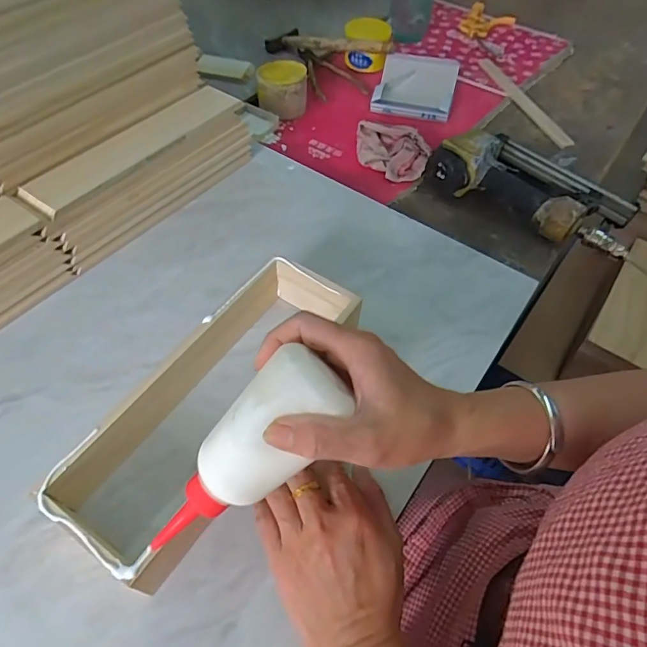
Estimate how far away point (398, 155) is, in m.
0.639
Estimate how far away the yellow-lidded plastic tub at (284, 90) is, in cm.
73.9
